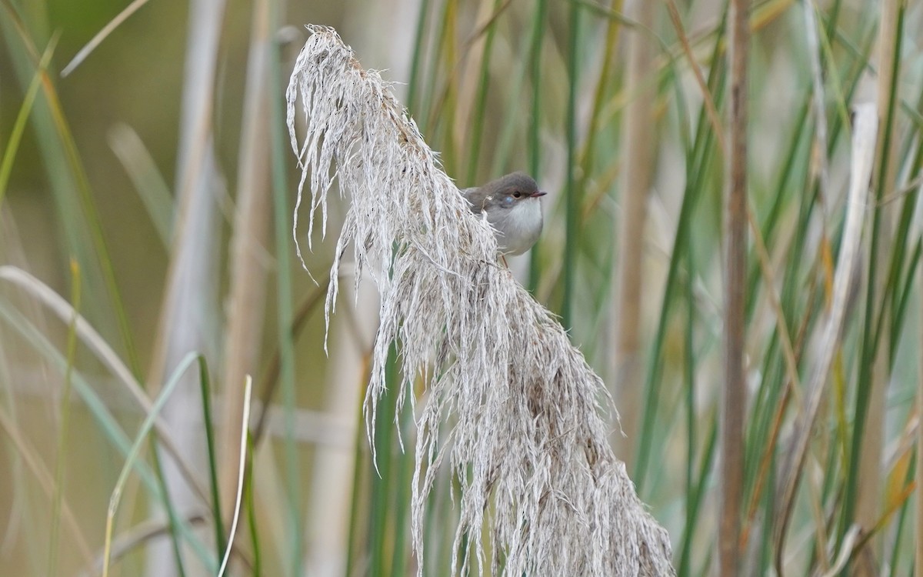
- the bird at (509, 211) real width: 0.042 m.
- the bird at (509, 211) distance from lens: 0.951 m.
